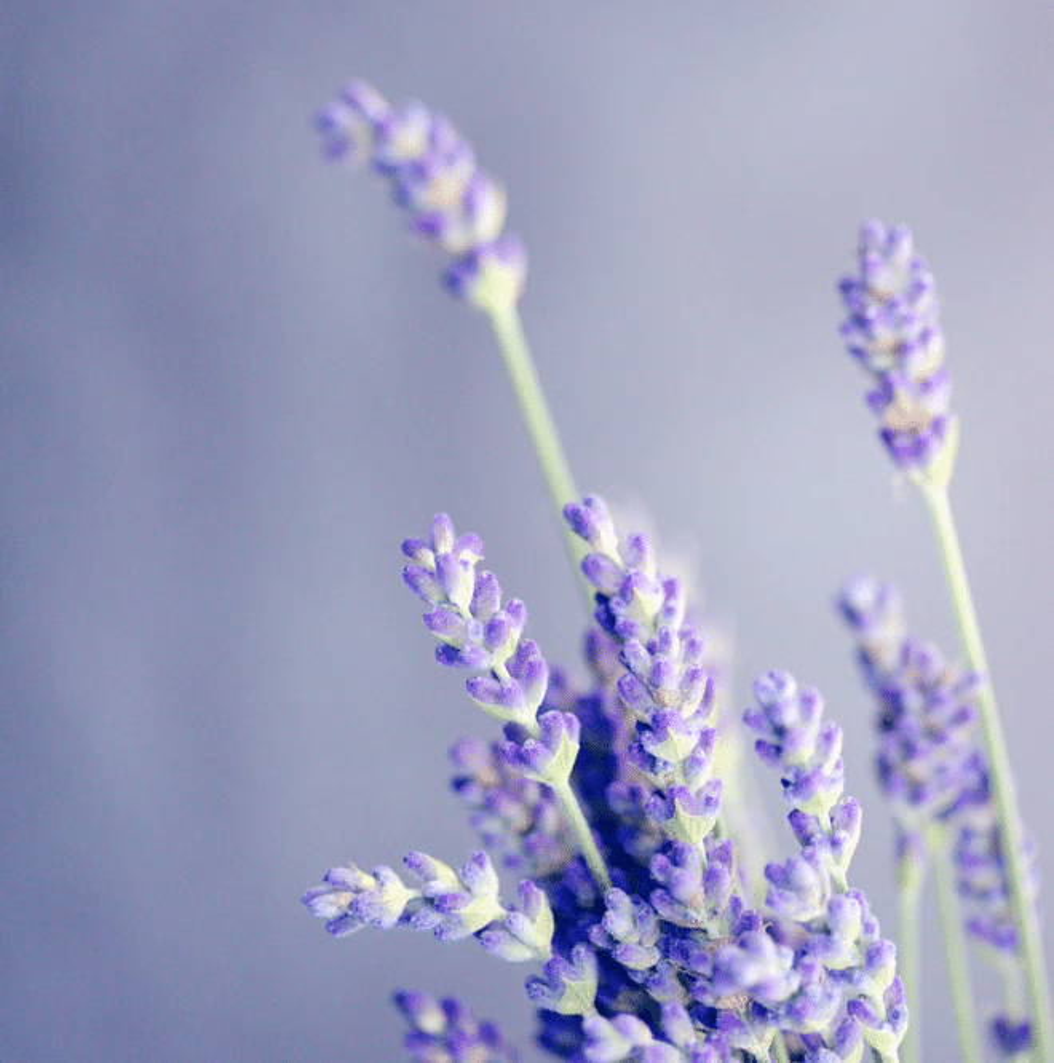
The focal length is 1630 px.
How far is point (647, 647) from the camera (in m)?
0.236
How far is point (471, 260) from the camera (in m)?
0.247
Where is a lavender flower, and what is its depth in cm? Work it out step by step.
Location: (823, 877)
Edge pixels: (781, 672), (883, 1059)
Apparent size = √((883 − 781)² + (1059 − 672)²) = 400 px
True size ≈ 5.7 cm
Distance = focal length × true size ÷ apparent size = 1630 × 5.7 ÷ 400 = 23.2 cm
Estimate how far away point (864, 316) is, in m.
0.254
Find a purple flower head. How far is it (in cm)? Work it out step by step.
Location: (899, 350)
Edge pixels: (874, 222), (928, 478)
Apparent size = √((928 − 874)² + (478 − 222)²) = 262 px
True size ≈ 4.1 cm
Distance = focal length × true size ÷ apparent size = 1630 × 4.1 ÷ 262 = 25.5 cm
